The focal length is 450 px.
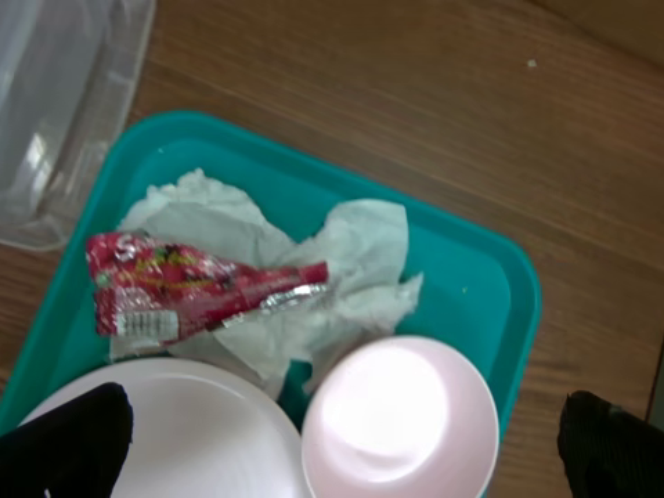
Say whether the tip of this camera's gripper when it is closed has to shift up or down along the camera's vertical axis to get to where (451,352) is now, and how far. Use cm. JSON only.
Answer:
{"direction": "down", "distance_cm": 2.7}

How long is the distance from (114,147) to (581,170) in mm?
335

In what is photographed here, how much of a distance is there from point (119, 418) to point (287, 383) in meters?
0.21

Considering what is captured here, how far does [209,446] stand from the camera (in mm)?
283

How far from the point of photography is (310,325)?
28.3 centimetres

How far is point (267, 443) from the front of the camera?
0.28m

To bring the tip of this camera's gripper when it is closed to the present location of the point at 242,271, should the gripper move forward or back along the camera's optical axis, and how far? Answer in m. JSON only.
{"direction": "forward", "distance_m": 0.158}

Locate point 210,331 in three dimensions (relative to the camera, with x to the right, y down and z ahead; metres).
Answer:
(-0.070, 0.048, 0.264)

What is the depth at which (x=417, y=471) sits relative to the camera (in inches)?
11.52

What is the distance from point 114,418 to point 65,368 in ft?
0.73

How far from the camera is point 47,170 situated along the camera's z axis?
0.28 metres

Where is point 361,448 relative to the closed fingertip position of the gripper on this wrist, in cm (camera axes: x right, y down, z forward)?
(1.7, 9.7, 19.8)

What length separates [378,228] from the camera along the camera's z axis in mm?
301

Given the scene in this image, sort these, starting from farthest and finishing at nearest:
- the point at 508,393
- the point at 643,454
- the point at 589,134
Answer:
the point at 589,134, the point at 508,393, the point at 643,454

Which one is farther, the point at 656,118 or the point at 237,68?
the point at 656,118

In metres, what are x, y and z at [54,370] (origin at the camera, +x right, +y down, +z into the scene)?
(-0.167, 0.073, 0.274)

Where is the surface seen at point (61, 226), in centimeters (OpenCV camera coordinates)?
(-16.5, -1.4, 27.9)

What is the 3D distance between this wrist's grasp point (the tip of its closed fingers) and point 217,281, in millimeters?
172

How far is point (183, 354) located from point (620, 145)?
1.197ft

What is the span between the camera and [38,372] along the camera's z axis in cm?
26.6

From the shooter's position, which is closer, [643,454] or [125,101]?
[643,454]

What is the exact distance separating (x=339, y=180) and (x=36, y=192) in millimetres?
187

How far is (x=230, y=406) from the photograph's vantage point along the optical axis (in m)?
0.28

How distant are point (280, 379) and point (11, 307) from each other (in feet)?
0.55

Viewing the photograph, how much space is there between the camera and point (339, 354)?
0.938ft

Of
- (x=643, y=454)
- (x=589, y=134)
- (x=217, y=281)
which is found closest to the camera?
(x=643, y=454)

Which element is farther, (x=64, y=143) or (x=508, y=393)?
(x=508, y=393)
